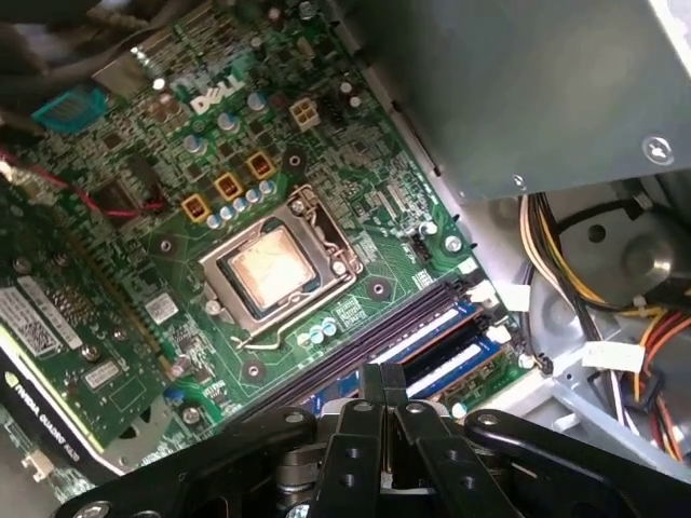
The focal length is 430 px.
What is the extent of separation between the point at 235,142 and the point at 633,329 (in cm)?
21.8

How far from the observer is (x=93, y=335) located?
0.171 metres

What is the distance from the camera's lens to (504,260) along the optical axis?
224 millimetres

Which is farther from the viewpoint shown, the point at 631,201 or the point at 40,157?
the point at 631,201

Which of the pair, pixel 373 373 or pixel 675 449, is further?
pixel 675 449

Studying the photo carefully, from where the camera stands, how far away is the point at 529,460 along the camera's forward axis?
98 millimetres

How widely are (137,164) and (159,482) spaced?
0.157m

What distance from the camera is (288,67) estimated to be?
0.202 m

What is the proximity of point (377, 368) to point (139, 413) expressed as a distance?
0.314 ft

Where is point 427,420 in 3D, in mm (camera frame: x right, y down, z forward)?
(22, 42, 114)

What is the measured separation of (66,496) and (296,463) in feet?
0.593

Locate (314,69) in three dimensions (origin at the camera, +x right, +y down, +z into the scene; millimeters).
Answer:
(-15, -93, 203)

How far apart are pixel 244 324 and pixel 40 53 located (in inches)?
5.12

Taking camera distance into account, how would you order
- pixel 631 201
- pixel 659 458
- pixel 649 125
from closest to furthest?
1. pixel 649 125
2. pixel 659 458
3. pixel 631 201

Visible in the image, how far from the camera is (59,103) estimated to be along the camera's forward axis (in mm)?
178

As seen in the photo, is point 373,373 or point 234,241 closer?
point 373,373

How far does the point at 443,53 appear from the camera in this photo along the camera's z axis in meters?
0.140

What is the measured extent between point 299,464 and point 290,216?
0.402 ft

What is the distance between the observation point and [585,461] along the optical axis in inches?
3.53

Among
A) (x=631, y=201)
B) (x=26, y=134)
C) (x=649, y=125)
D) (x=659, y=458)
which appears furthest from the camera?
(x=631, y=201)

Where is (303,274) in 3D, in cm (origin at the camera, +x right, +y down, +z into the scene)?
(-2.0, 0.5, 20.6)

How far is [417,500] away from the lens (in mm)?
84

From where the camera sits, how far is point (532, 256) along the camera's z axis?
21.5cm
